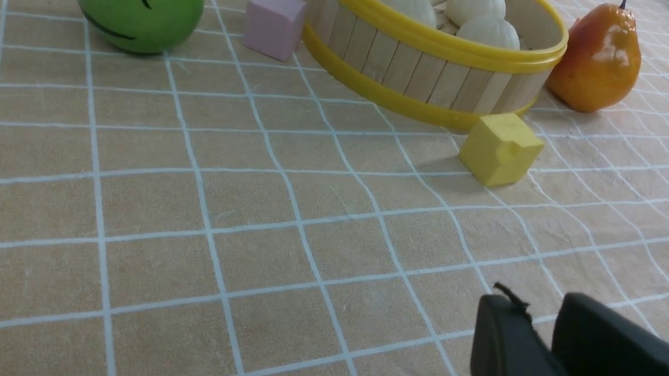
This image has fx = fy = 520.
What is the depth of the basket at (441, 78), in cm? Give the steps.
True span ≈ 18.2 cm
Opposite edges: (314, 58), (560, 58)
Apparent span = 560 - 314 = 246 px
Distance from the camera = focal length * true span / apparent span = 520 * 18.2 / 246 = 38.5 cm
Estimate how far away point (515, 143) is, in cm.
33.3
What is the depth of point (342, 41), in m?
0.379
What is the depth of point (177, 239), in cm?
25.0
